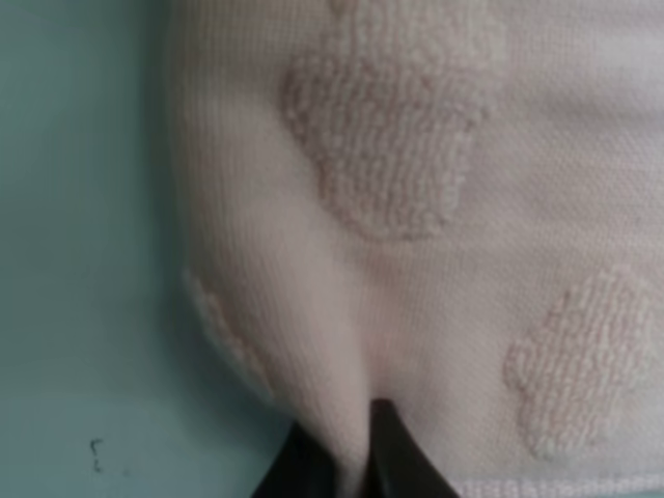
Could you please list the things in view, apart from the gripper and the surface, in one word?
Towel
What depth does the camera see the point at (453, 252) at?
roughly 10.7 cm
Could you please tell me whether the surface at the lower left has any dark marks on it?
Yes, there is a small dark mark on it.
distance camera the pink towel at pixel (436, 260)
roughly 10.7 cm
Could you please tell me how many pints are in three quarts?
Six pints
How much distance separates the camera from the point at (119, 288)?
roughly 10.2 cm
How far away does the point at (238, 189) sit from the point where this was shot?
roughly 9.6 cm
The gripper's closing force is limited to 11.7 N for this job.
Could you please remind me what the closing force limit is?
The closing force limit is 11.7 N.
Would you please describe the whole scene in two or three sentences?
A pale pink cloth with raised, looped patches lies on a blue-green surface. Dark gripper tips are at the bottom edge, where the cloth is bunched into a fold. A small dark mark is visible on the surface at the lower left.
